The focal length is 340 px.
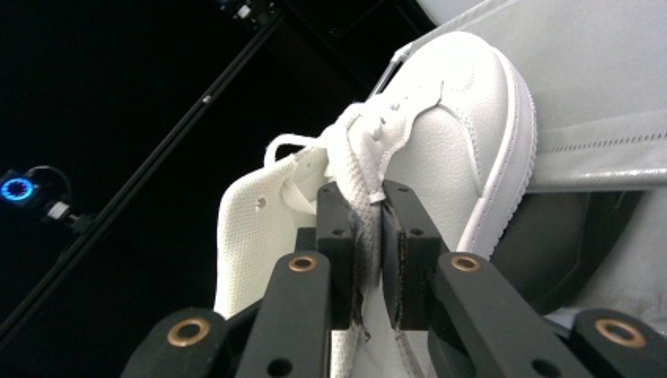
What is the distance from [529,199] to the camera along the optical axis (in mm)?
369

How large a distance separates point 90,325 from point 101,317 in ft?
0.101

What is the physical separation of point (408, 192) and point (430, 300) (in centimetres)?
3.5

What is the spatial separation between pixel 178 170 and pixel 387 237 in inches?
44.25

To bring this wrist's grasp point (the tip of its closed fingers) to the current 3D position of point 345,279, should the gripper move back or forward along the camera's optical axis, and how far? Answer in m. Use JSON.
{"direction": "back", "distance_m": 0.030}

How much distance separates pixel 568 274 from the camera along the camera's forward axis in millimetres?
292

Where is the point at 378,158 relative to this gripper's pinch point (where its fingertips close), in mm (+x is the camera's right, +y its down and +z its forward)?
(8, -17, 11)

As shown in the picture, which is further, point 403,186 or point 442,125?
point 442,125

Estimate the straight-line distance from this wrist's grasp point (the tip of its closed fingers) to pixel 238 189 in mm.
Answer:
40

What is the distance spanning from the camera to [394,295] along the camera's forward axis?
0.083 meters

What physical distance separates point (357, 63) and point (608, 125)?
1.303 meters

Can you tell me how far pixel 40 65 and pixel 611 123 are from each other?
3.999 ft

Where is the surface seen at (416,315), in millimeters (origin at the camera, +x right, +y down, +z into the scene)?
(20, 30, 80)

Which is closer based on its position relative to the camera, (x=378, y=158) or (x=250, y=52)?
(x=378, y=158)

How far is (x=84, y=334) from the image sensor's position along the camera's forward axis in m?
0.961

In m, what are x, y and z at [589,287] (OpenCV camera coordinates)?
(0.227, 0.088, 0.301)

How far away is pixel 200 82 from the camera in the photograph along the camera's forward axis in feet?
3.705

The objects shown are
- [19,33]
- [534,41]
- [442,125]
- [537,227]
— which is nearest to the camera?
[442,125]

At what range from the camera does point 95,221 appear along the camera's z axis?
96.0cm

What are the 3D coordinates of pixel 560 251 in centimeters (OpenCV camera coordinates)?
(20.6, 5.7, 30.7)

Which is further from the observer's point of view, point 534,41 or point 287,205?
point 534,41

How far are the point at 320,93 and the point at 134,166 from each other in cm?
72.5

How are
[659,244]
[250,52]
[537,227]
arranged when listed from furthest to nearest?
[250,52] > [537,227] > [659,244]

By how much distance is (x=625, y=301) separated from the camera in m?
0.275

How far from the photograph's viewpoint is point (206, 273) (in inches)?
45.31

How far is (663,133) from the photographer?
147 mm

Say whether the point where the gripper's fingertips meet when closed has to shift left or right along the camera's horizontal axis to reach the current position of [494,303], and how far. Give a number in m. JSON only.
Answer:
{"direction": "right", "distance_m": 0.019}
